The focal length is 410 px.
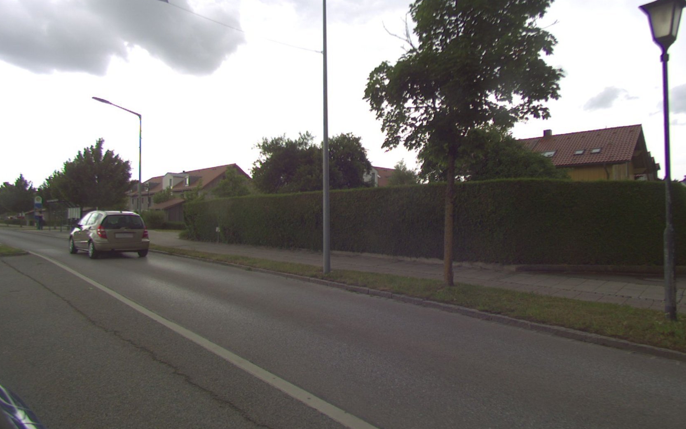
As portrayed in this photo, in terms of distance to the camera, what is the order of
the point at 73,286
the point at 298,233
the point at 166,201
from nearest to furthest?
the point at 73,286, the point at 298,233, the point at 166,201

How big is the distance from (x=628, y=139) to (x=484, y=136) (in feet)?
89.7

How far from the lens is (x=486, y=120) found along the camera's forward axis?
7.26 meters

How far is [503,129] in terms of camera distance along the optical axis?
7.18 metres

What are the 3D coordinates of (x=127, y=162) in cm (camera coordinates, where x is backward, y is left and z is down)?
(-3246, 1714, -401)

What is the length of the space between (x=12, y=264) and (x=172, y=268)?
186 inches

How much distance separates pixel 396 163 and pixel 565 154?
12.0 metres

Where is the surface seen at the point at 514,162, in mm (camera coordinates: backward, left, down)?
(-16435, -6864, -2026)

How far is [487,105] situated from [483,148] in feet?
2.51

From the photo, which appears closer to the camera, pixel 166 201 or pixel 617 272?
pixel 617 272

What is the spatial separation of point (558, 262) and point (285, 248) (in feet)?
31.2

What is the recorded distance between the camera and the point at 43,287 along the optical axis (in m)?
7.94

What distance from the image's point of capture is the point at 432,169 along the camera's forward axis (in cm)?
1752

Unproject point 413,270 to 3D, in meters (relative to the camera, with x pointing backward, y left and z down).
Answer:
(-10.28, -1.74, 1.36)

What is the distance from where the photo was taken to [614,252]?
9996 millimetres

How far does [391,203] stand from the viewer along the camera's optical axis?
1211 centimetres

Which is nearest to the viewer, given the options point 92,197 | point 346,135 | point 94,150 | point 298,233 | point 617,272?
point 617,272

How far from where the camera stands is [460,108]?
7995mm

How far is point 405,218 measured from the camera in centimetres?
1185

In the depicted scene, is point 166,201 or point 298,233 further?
point 166,201

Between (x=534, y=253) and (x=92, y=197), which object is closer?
(x=534, y=253)

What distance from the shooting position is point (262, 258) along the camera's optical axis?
13159 millimetres

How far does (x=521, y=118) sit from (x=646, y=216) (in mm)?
5795
